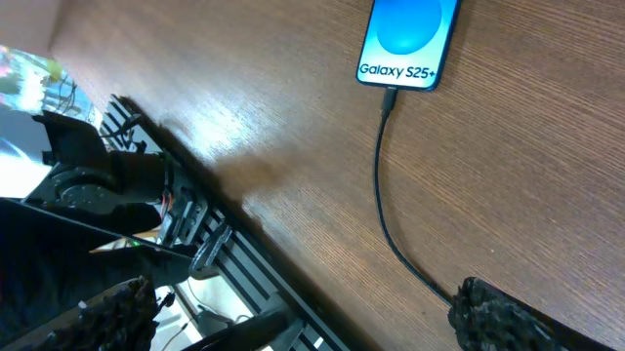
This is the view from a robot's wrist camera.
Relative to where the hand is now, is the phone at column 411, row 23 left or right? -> right
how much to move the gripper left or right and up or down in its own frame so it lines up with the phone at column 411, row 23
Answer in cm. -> 8 right, 8 up
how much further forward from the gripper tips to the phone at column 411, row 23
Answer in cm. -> 22
